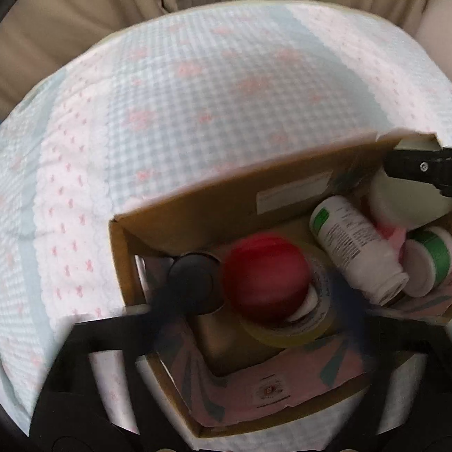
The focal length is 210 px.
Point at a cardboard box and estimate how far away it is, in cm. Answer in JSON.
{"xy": [279, 193], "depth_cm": 15.7}
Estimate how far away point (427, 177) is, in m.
0.087
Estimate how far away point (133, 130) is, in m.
0.233
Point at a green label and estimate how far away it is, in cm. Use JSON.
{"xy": [321, 217], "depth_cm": 18.5}
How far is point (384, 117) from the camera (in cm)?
26.3
